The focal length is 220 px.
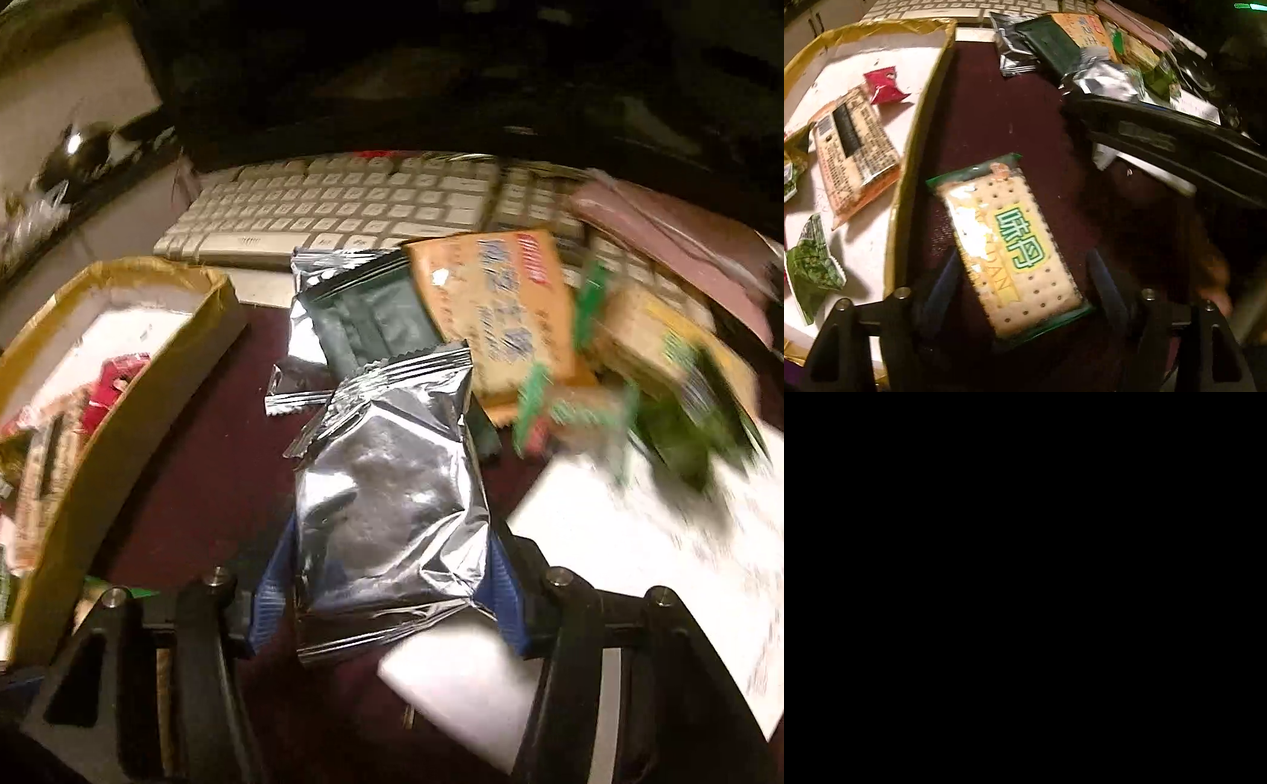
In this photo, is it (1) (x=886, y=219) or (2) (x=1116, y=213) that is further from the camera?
(2) (x=1116, y=213)

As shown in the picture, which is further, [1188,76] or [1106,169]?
[1188,76]

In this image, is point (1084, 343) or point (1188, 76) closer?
point (1084, 343)

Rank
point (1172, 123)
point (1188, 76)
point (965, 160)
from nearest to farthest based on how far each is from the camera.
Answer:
point (1172, 123) → point (965, 160) → point (1188, 76)

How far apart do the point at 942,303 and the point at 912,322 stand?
0.90 inches

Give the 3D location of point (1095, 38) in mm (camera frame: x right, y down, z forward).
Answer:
(79, -177, 196)

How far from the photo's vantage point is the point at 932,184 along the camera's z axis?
0.13 metres

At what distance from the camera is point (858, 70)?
15.7cm

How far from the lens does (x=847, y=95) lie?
4.90 inches

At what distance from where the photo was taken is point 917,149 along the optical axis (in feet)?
0.38

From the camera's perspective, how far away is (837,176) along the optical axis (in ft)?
0.33

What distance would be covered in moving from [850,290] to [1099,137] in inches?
6.28

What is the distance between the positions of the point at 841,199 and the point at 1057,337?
0.495 ft

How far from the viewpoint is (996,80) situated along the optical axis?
178 millimetres

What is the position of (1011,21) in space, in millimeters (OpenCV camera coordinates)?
(-14, -186, 185)

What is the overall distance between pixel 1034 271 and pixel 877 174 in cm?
10.6

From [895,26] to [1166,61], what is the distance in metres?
0.29

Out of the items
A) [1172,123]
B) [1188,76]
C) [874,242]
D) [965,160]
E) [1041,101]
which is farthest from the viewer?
[1188,76]

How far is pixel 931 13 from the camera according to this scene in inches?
7.20

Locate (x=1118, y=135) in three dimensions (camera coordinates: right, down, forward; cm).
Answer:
(3.9, -2.6, 8.7)

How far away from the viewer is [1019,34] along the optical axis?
0.17m

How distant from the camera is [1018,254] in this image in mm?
122

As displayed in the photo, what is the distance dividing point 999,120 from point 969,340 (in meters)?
0.15
